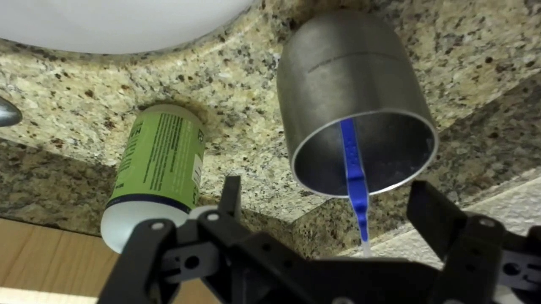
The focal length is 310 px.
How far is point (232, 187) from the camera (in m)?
0.142
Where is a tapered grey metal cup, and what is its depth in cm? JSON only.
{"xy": [338, 68], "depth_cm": 16.6}
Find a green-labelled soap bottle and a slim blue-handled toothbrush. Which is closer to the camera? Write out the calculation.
Green-labelled soap bottle: at (160, 156), depth ≈ 23.9 cm
Slim blue-handled toothbrush: at (357, 183), depth ≈ 19.3 cm
Depths: 19.3 < 23.9
Closer to the camera: slim blue-handled toothbrush
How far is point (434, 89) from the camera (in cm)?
27.8
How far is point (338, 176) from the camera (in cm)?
20.9
